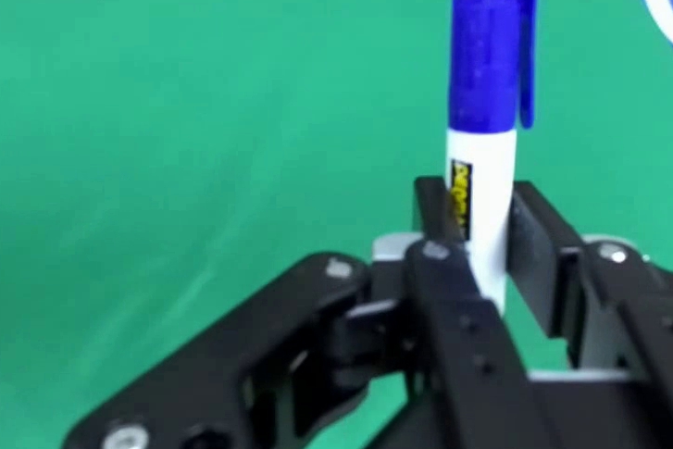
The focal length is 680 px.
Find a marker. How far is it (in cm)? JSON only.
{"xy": [493, 3], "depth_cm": 15.4}
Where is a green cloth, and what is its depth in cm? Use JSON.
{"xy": [181, 123], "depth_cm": 53.9}
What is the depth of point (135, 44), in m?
0.583
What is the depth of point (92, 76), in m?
0.553
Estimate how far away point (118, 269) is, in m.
0.455
